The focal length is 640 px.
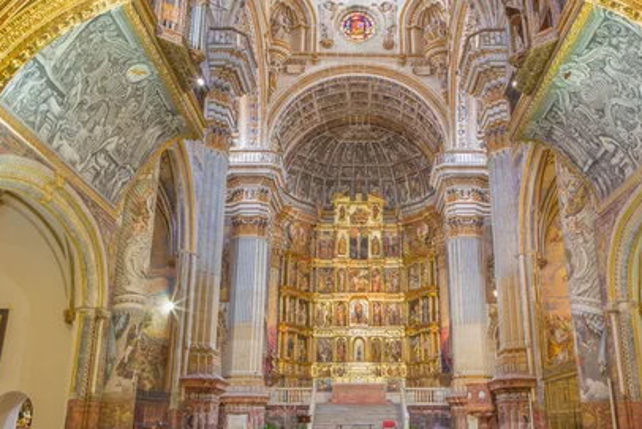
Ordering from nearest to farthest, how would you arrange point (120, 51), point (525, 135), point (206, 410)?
point (120, 51) < point (525, 135) < point (206, 410)

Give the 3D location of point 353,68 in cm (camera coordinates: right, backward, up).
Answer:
(156, -3027, 690)

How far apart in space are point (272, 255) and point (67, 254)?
21.3m

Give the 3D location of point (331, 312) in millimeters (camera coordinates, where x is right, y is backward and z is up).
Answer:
(596, -35168, -5380)

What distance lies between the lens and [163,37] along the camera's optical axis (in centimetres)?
1108

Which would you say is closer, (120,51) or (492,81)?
(120,51)

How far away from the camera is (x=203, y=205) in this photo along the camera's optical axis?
18.6 m

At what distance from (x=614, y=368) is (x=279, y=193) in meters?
21.4

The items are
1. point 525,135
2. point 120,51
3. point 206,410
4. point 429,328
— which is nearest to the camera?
point 120,51

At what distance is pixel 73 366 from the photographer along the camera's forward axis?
1190 cm

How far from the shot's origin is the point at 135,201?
13480mm

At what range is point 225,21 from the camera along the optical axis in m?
18.2

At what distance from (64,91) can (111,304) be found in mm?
4299

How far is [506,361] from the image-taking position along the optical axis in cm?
1617

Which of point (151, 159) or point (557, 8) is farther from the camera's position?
point (151, 159)

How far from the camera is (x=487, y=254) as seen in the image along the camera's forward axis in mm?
27200

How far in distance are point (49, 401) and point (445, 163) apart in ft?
64.8

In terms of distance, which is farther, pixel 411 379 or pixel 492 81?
pixel 411 379

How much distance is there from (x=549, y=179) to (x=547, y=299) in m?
3.19

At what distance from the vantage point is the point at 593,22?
9222 mm

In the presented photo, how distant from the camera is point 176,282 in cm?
1835

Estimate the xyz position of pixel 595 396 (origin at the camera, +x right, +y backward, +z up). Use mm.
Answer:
(4917, -11169, -3258)

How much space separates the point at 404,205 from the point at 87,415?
26.8 metres
